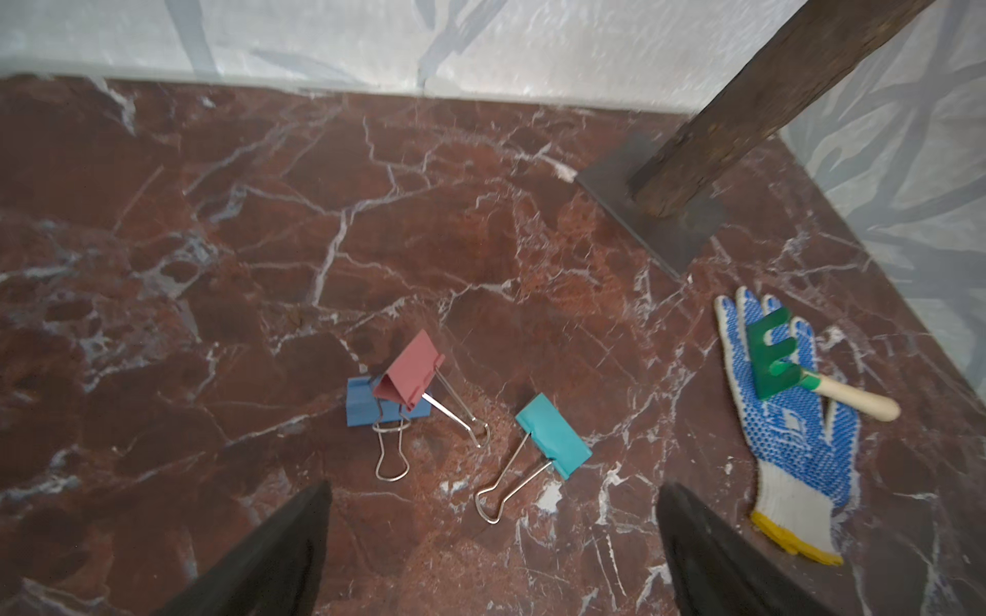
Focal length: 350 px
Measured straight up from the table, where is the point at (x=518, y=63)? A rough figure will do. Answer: It's 17 mm up.
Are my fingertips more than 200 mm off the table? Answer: No.
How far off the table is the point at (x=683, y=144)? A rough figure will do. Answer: It's 73 mm up.
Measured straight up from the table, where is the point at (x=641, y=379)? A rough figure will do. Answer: It's 0 mm up.
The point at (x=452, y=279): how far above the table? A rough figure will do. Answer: Its height is 0 mm.
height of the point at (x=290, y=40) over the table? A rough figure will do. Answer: It's 15 mm up.
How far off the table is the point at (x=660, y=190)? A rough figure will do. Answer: Its height is 32 mm.
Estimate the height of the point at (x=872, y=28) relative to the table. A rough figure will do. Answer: It's 190 mm up.
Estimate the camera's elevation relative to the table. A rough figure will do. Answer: It's 240 mm up.
